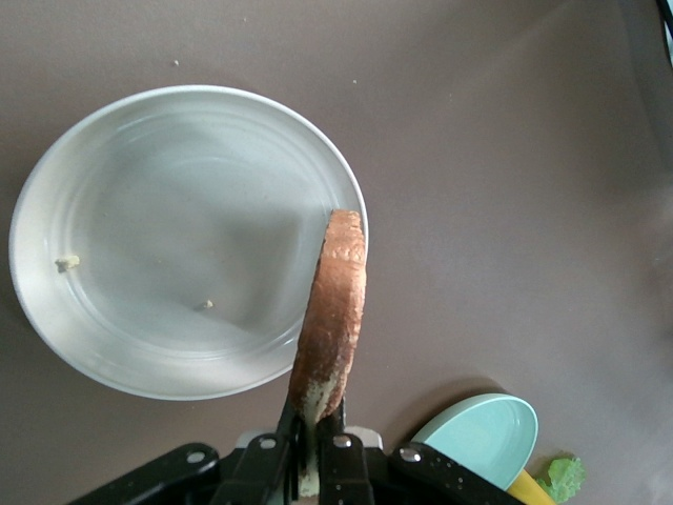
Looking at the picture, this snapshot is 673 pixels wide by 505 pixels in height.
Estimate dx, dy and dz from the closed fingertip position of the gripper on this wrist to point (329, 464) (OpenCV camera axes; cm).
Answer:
(0.8, -0.9, -6.0)

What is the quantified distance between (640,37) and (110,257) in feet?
1.414

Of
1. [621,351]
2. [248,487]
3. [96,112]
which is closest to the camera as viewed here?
[248,487]

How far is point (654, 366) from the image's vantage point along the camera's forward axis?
59.5 centimetres

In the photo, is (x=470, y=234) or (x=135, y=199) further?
(x=470, y=234)

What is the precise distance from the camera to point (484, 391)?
445mm

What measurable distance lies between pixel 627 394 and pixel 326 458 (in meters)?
0.666

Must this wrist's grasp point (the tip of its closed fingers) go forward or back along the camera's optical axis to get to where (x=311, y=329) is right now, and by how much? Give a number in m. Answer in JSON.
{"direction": "back", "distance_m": 0.042}

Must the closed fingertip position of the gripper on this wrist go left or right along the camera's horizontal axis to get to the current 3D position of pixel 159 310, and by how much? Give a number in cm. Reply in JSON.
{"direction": "left", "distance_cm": 9.9}

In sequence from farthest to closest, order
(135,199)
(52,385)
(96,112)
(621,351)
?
(621,351) → (52,385) → (135,199) → (96,112)

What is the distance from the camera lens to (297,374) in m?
0.126

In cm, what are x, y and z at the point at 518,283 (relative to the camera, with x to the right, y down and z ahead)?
(17.4, 2.6, 39.5)

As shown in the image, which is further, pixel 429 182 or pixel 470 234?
pixel 470 234

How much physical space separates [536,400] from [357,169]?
0.397 m

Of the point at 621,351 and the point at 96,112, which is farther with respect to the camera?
the point at 621,351

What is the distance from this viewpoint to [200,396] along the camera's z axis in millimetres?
270

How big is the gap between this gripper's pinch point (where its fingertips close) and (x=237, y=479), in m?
0.072

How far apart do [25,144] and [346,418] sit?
1.029ft

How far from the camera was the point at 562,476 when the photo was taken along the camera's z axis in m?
0.587

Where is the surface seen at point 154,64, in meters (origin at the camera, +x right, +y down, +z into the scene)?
(-0.097, -0.100, 0.211)

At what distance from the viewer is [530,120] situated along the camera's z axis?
1.058 ft

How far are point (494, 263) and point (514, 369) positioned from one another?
154 mm

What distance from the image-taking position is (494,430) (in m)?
0.472

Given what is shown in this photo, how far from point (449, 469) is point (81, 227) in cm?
21.1

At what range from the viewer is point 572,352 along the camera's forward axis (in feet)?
1.600

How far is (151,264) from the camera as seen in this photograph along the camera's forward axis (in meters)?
0.233

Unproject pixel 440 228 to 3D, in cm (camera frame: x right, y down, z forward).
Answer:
(8.1, -2.3, 32.9)
